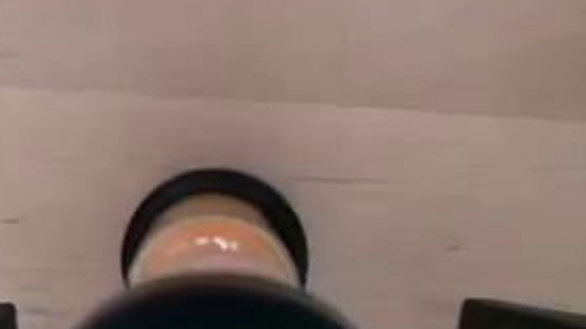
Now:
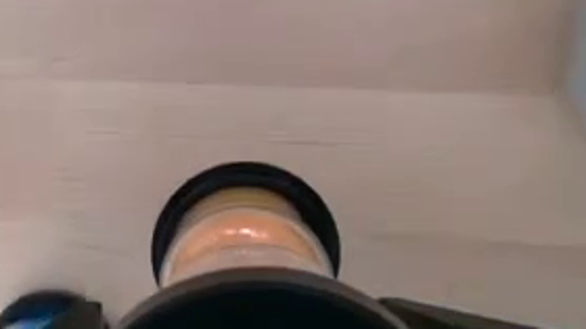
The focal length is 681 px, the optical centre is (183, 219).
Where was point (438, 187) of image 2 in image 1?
[508, 242]
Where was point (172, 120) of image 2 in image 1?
[155, 146]
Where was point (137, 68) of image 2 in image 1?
[106, 73]
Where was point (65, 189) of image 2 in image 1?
[6, 237]
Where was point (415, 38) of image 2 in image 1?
[488, 45]
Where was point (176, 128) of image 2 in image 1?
[161, 158]
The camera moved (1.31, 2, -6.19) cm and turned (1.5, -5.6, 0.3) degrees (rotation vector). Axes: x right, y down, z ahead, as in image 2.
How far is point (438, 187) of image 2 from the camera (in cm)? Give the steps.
Match in image 1: (508, 242)
Lens distortion: small
Without the rotation = (508, 242) rotated by (-1.5, 5.6, -0.3) degrees = (595, 260)
Disparity in x = 595 - 438 = 157 px
Pixels from centre = 595 - 183 = 412 px
Depth = (focal length * move right - pixels from centre * move ahead) / disparity = (681 * 1.31 - 412 * (-6.19)) / 157 = (892.11 - (-2550.28)) / 157 = 3442.39 / 157 = 21.9 cm
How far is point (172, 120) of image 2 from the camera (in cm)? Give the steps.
Match in image 1: (155, 146)
Lens distortion: small
Without the rotation = (155, 146) rotated by (-1.5, 5.6, -0.3) degrees = (221, 164)
Disparity in x = 221 - 172 = 49 px
Pixels from centre = 221 - 183 = 38 px
Depth = (focal length * move right - pixels from centre * move ahead) / disparity = (681 * 1.31 - 38 * (-6.19)) / 49 = (892.11 - (-235.22)) / 49 = 1127.33 / 49 = 23.0 cm
